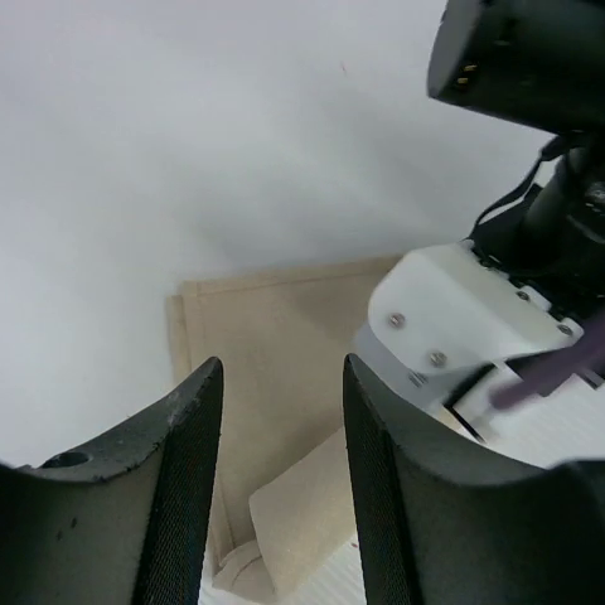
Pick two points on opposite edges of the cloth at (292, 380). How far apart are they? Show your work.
Real size ≈ 17.9 cm
Endpoints: (280, 271), (315, 569)
Size in the image = sqrt((315 - 280)^2 + (569 - 271)^2) = 300 px
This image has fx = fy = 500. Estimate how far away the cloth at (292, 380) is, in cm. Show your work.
Depth = focal length * real size / size in the image = 500 * 17.9 / 300 = 29.8 cm
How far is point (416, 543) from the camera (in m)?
0.07
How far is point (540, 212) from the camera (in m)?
0.20
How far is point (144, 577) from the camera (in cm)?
6.8
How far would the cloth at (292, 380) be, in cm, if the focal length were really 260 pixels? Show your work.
Depth = focal length * real size / size in the image = 260 * 17.9 / 300 = 15.5 cm
